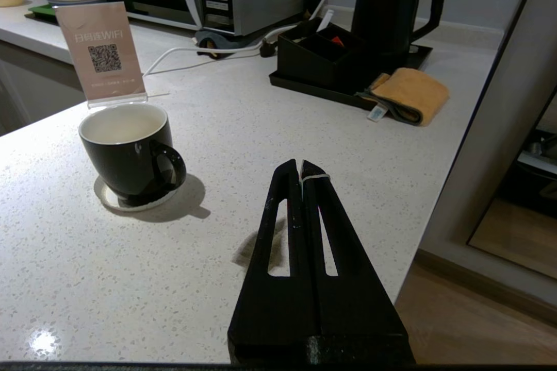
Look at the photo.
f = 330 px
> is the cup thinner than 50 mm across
No
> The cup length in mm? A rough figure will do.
At full length, the cup measures close to 119 mm.
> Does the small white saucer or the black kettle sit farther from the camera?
In this photo, of the small white saucer and the black kettle, the more distant one is the black kettle.
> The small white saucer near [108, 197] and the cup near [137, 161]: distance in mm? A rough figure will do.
In the real scene, the small white saucer near [108, 197] and the cup near [137, 161] are separated by 93 mm, point to point.
